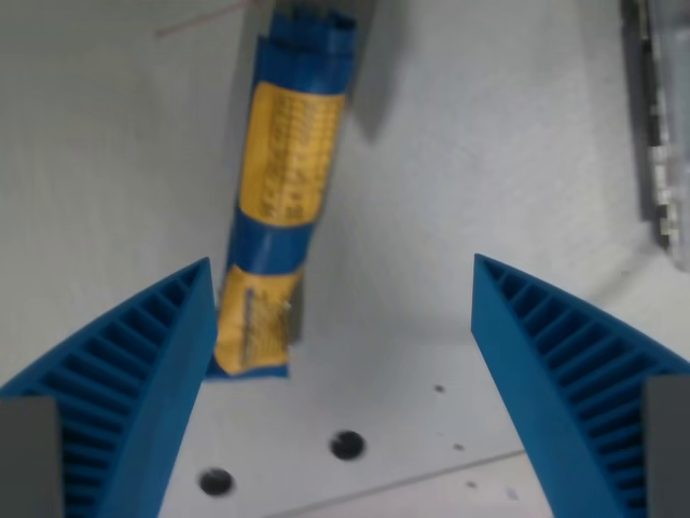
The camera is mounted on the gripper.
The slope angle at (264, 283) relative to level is 9 deg.
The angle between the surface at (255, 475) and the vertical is 90 deg.
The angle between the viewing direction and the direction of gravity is 24 deg.
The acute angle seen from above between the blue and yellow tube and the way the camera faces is 14 deg.
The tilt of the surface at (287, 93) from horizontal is 25 deg.
